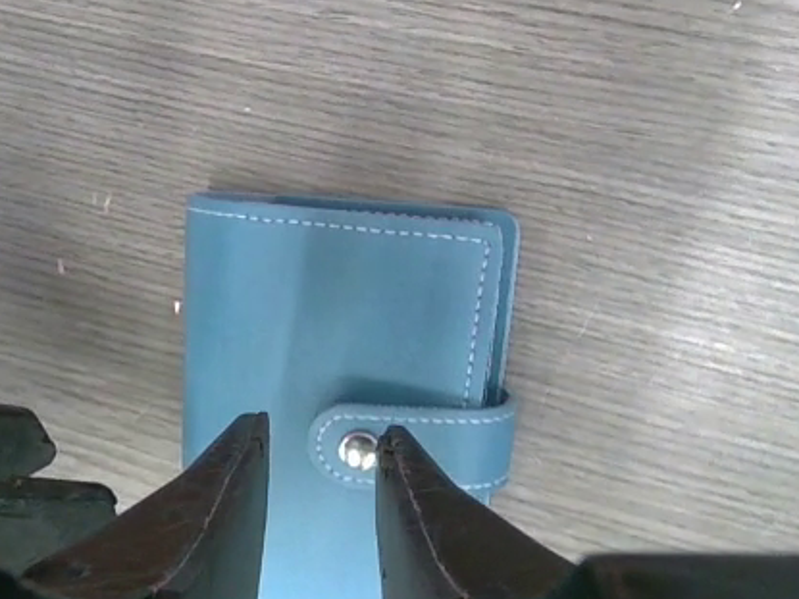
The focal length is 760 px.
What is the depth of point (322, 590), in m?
0.189
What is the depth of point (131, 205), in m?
0.195
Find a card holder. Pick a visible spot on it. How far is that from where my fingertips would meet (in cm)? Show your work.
Where the fingertips would meet: pixel (317, 441), depth ≈ 14.9 cm
Card holder: pixel (349, 320), depth ≈ 16.9 cm
Ahead = object depth - fingertip depth = 16.9 - 14.9 = 2.0 cm
Right of the fingertips ≈ 0.7 cm
Down from the fingertips ≈ -2.4 cm
Total distance = √(ahead² + right² + down²) = √(2.0² + 0.7² + (-2.4)²) = 3.2 cm
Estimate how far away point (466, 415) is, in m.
0.167
